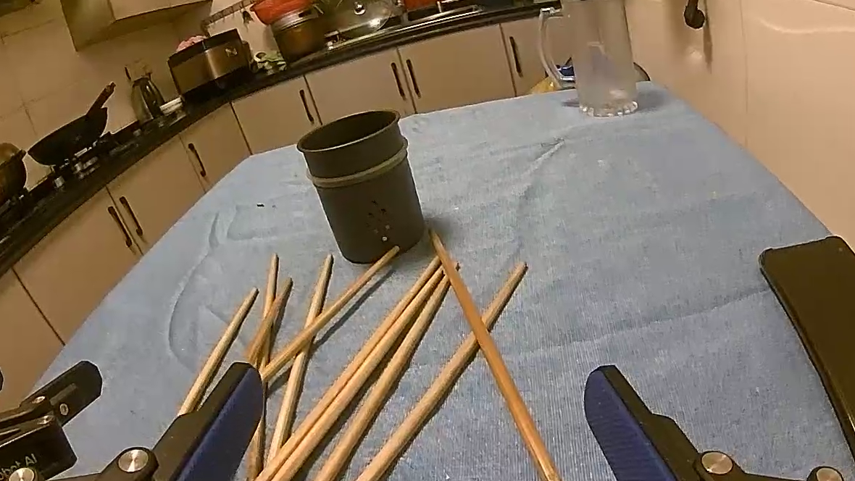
Query: With x growing to the right, is centre_x minus the jug's x greater than zero? Format: JSON
Result: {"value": "no"}
Query: Which thirds line would the jug have to cross the centre of the frame to reach: left or right? Format: JSON
Result: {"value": "left"}
